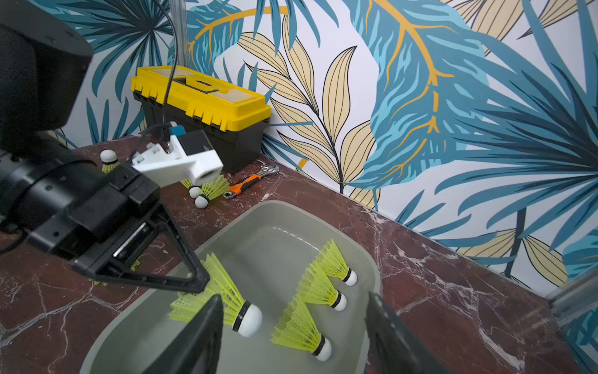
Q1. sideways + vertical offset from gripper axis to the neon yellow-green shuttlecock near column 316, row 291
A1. Right: 3.3 cm and down: 19.1 cm

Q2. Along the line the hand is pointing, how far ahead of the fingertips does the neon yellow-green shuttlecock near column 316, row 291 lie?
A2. 15.7 cm

